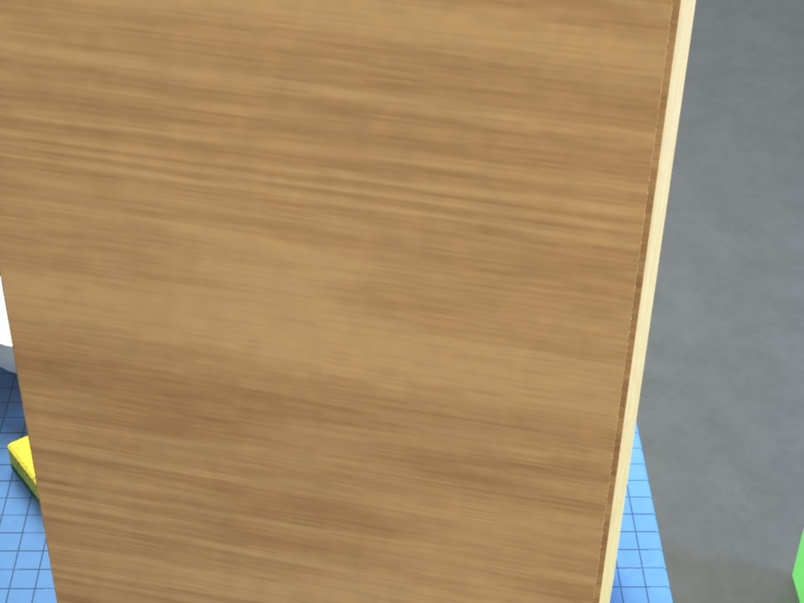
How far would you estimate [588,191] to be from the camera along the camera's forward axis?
0.57m

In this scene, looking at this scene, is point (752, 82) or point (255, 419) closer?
point (255, 419)

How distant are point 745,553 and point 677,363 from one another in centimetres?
38.7

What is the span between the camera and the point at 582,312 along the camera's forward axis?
1.985 ft

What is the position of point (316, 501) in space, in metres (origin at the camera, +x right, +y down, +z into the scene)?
(-0.038, 0.088, 0.700)

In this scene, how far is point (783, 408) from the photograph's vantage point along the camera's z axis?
230.9 cm

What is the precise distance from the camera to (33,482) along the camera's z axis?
3.825ft

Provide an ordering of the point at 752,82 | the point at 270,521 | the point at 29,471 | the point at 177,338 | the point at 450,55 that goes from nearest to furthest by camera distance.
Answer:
the point at 450,55 < the point at 177,338 < the point at 270,521 < the point at 29,471 < the point at 752,82

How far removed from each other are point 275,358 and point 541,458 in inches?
4.61

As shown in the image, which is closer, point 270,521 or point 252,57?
point 252,57

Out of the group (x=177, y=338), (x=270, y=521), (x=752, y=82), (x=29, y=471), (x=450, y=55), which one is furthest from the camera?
(x=752, y=82)

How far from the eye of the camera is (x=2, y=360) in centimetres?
123.1

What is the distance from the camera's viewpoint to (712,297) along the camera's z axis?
8.256 ft

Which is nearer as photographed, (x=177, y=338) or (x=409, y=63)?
(x=409, y=63)

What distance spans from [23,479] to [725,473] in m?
1.25

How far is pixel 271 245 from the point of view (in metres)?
0.62

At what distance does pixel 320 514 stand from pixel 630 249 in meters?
0.20

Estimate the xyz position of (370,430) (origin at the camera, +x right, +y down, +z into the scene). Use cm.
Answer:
(-1.3, 5.4, 66.7)

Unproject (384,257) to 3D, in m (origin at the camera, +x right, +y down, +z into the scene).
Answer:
(-0.007, -0.017, 0.610)

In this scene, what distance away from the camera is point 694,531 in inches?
83.08

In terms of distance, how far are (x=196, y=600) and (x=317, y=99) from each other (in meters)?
0.29

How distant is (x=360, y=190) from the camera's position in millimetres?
594

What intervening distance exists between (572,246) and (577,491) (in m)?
0.12
